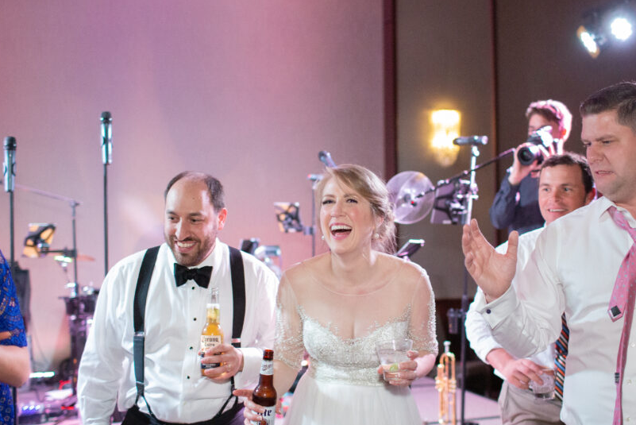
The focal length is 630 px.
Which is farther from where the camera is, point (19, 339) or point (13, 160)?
point (13, 160)

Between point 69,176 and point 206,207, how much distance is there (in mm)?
5135

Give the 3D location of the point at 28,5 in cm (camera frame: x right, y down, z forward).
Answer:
(-325, -233, 725)

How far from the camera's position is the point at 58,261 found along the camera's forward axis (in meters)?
6.84

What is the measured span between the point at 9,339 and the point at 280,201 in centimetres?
591

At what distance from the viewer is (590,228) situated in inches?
88.6

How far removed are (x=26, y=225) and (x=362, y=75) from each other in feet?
14.3

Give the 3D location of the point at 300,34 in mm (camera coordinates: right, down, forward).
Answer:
(-215, -2217, 7910)

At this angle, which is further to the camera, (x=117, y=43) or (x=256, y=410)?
(x=117, y=43)

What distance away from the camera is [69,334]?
7.06 m

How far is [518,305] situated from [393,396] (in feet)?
1.85

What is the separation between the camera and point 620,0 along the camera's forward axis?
5487 mm

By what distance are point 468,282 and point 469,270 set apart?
5.24 m

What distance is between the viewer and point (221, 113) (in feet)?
25.2

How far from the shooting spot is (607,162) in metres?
2.20

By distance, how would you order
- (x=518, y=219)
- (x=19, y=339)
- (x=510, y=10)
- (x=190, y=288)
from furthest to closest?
1. (x=510, y=10)
2. (x=518, y=219)
3. (x=190, y=288)
4. (x=19, y=339)

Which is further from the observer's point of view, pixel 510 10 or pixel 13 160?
pixel 510 10

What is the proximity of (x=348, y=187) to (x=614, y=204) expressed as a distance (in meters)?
0.96

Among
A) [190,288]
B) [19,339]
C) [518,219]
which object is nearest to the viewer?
[19,339]

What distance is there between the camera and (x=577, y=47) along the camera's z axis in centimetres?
656

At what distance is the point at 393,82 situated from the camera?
7.86 meters

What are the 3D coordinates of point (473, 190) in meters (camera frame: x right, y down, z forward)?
(1.12, -0.16, 4.51)

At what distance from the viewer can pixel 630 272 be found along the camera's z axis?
2.06 metres
